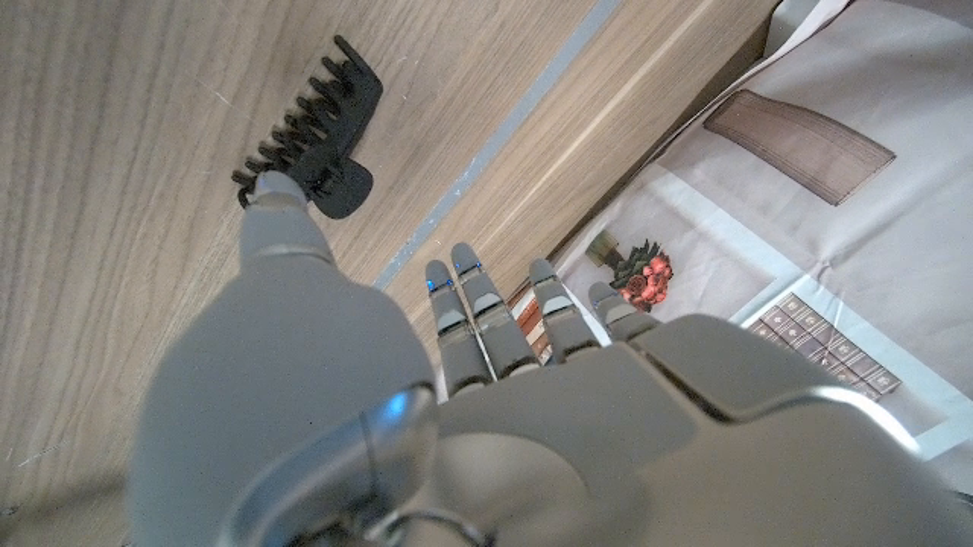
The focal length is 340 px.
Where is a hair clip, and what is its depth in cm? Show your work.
Pixel: (313, 143)
Endpoints: (285, 116), (373, 182)
Size in pixels = sqrt((373 - 285)^2 + (182 - 116)^2) = 110 px
Actual size ≈ 6.1 cm
Depth = focal length * actual size / size in pixels = 340 * 6.1 / 110 = 18.9 cm
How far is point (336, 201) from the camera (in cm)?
20.0
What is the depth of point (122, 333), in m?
0.25
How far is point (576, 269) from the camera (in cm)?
48.9
